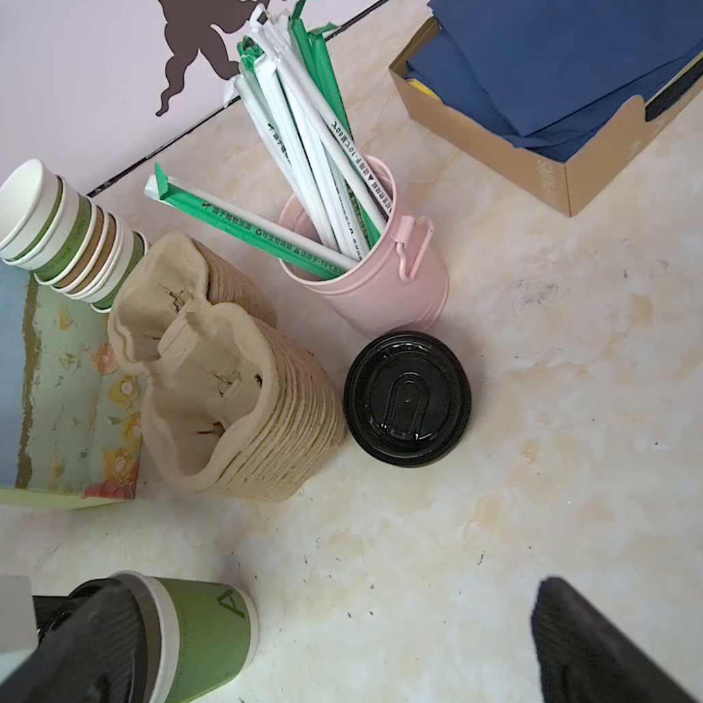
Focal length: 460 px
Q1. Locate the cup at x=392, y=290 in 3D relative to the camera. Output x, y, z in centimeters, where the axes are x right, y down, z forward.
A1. 4.3, -3.4, 31.8

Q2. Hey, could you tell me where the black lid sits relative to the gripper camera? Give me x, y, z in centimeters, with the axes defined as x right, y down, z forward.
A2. 5.6, 2.9, 34.1

